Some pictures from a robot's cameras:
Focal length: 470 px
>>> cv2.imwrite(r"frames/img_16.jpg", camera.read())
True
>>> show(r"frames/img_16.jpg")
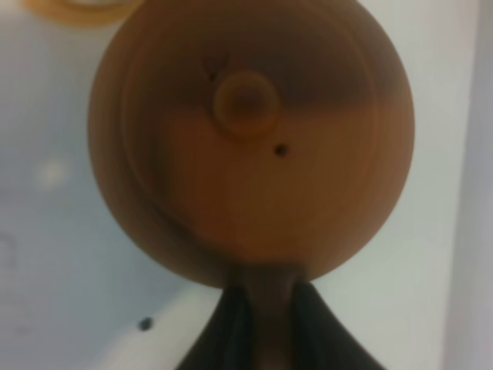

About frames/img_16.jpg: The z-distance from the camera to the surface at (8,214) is 165 millimeters.
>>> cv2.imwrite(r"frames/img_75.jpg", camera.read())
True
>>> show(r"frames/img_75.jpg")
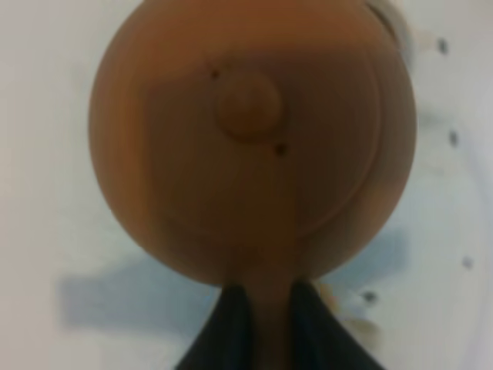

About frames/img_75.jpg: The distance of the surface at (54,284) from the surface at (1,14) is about 114 millimeters.
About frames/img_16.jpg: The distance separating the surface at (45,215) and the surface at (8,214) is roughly 13 millimeters.
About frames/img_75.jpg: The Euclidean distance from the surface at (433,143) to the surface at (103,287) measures 207 millimeters.
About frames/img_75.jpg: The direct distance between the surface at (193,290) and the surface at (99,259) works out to 48 millimeters.
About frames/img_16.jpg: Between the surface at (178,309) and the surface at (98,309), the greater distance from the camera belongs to the surface at (178,309).
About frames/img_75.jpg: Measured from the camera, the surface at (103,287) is 214 millimeters away.
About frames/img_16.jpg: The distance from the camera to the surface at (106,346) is 207 millimeters.
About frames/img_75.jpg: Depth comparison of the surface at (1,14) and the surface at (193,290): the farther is the surface at (193,290).
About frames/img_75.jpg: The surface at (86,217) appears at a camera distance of 210 millimeters.
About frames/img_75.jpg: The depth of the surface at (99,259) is 213 millimeters.
